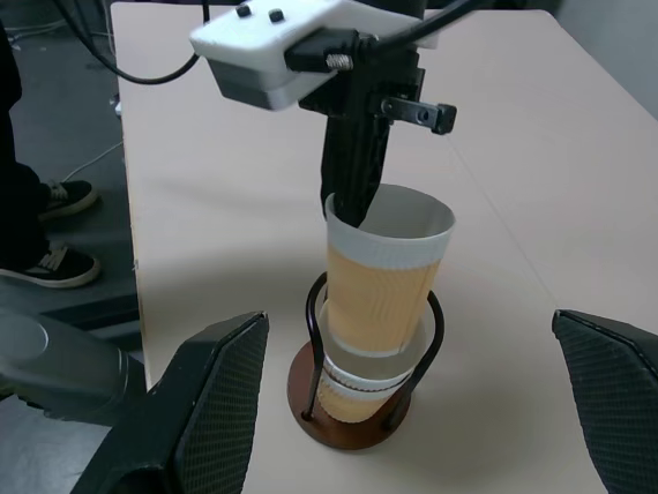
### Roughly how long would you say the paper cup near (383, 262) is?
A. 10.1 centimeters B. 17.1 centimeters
A

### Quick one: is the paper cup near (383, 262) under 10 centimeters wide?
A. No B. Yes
B

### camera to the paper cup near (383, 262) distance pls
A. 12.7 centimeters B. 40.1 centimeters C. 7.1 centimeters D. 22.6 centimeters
D

